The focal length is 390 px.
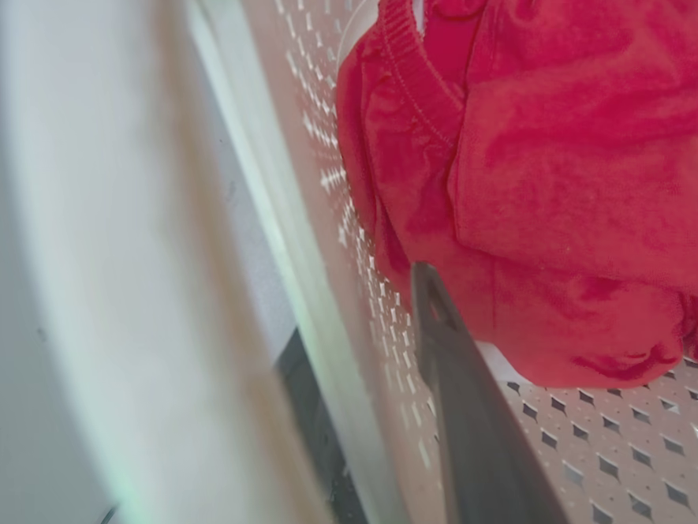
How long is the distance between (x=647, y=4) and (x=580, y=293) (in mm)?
109

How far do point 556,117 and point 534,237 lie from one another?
1.81 inches

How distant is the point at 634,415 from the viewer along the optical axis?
149 mm

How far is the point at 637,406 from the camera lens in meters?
0.15

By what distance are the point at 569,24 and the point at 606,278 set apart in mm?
96

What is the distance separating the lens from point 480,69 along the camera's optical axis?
141 millimetres

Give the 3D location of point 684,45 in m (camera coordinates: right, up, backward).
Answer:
(0.119, 0.077, -0.118)

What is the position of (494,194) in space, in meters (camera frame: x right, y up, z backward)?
(0.054, 0.025, -0.138)

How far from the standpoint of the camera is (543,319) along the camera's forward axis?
14.8cm

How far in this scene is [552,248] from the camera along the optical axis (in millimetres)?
139

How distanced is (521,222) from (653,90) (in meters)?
0.07

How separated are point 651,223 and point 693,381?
0.08m

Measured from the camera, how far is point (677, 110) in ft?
0.39

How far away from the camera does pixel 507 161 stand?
13.8 centimetres

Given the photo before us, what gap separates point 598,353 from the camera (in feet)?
0.48

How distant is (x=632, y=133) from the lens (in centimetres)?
12.5

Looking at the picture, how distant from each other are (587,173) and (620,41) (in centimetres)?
4.8

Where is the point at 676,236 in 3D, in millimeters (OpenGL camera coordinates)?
(113, 9, -121)
